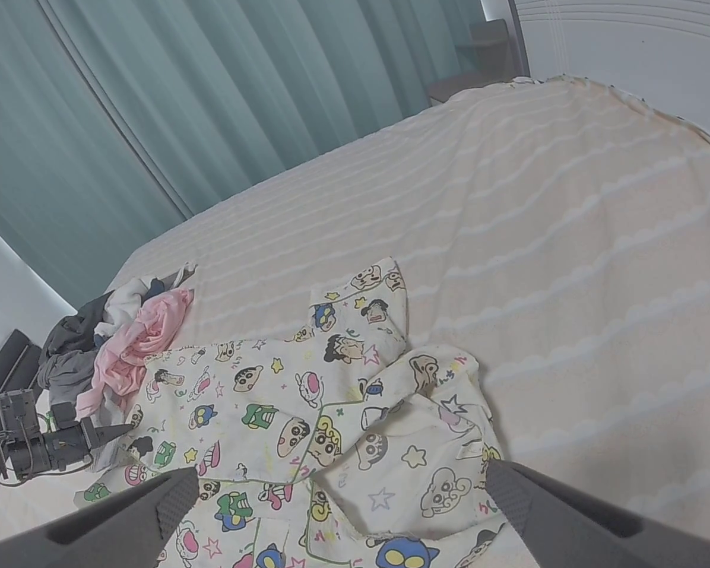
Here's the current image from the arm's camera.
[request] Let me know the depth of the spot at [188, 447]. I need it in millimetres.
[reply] 358 mm
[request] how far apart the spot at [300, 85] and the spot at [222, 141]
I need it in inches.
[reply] 18.0 in
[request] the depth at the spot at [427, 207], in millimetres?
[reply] 552 mm
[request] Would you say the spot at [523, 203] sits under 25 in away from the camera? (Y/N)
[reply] Y
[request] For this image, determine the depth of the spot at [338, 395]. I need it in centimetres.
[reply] 32.3 cm
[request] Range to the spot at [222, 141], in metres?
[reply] 1.353 m
